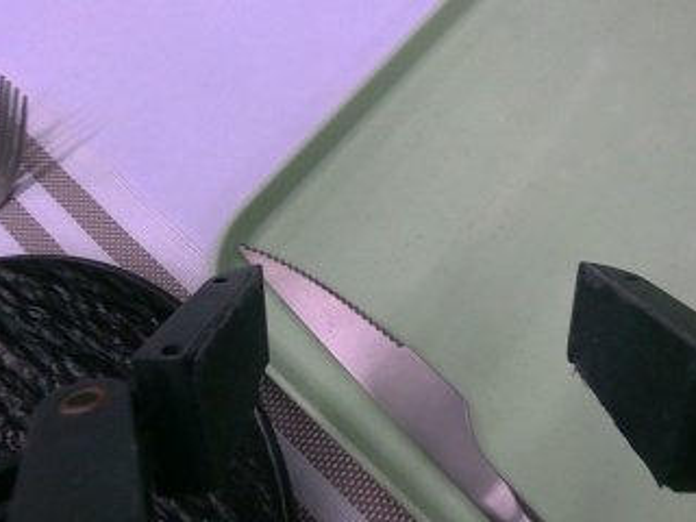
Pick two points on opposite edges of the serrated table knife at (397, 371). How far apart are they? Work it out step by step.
Actual size ≈ 2.1 cm
Edge pixels: (373, 396), (416, 353)
Size in pixels = √((416 - 373)² + (396 - 353)²) = 61 px
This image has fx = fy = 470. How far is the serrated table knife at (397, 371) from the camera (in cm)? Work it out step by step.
Depth = focal length × actual size / size in pixels = 470 × 2.1 / 61 = 16.2 cm
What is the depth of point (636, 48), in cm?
19.4
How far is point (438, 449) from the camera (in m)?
0.154
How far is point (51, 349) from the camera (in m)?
0.165
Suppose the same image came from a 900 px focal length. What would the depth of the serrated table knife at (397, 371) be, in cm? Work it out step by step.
Depth = focal length × actual size / size in pixels = 900 × 2.1 / 61 = 31.0 cm
